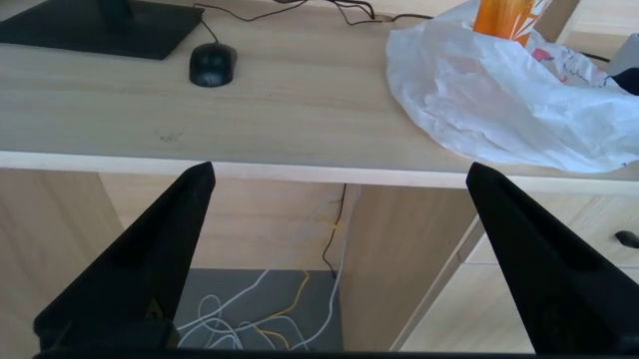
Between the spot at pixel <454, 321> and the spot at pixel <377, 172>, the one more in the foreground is the spot at pixel <377, 172>.
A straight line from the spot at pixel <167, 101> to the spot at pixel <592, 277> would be 367 millimeters long.
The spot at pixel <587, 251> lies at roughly 83 millimeters from the camera.
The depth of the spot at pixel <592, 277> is 77 millimeters.
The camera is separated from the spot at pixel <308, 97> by 381 millimeters.
